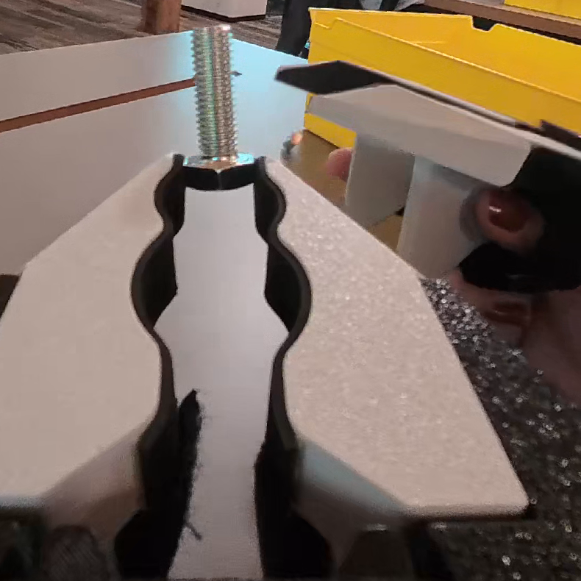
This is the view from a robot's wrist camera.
deeper of the spot at pixel column 233, row 460 and the spot at pixel column 23, row 451	the spot at pixel column 233, row 460
deeper of the spot at pixel column 43, row 486 and the spot at pixel column 454, row 218	the spot at pixel column 454, row 218
deeper of the spot at pixel column 314, row 43 and the spot at pixel column 39, row 541	the spot at pixel column 314, row 43
viewer distance to the spot at pixel column 475, row 294	9.2 inches
3D dist the spot at pixel column 233, row 460 to the spot at pixel column 43, row 486	6.1 inches
